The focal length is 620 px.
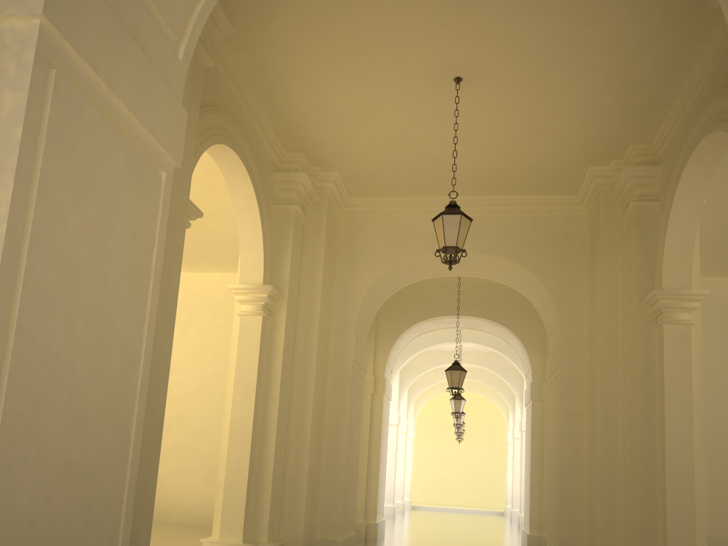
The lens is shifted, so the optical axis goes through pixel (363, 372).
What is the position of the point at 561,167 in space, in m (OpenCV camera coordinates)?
(3.16, -3.28, 9.97)

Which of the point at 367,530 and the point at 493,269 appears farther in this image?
the point at 367,530

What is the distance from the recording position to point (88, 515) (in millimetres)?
3453

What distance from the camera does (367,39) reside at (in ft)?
24.0

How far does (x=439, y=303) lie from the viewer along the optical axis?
51.7 feet

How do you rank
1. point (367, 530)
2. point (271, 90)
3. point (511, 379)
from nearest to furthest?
point (271, 90) → point (367, 530) → point (511, 379)

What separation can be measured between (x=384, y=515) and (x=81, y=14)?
22.1m

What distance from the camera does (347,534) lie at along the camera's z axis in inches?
445

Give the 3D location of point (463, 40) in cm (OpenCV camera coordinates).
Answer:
(116, -386, 724)

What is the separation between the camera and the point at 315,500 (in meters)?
10.6

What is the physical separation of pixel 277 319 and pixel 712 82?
642 centimetres

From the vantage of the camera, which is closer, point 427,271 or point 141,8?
point 141,8

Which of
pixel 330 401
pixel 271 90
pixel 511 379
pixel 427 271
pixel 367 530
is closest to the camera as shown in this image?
pixel 271 90

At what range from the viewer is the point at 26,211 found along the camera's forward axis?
2934 millimetres

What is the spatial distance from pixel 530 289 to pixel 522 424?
12791mm

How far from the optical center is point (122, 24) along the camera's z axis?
3.61m

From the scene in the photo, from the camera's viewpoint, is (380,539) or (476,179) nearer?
(476,179)

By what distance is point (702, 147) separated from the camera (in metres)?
7.31

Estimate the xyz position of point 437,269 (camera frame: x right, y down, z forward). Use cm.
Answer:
(144, -201, 1222)

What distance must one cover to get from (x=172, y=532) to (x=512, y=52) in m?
11.8

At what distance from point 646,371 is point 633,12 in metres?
4.47

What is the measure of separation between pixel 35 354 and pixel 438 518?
2328 centimetres

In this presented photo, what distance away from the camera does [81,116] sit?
327 centimetres
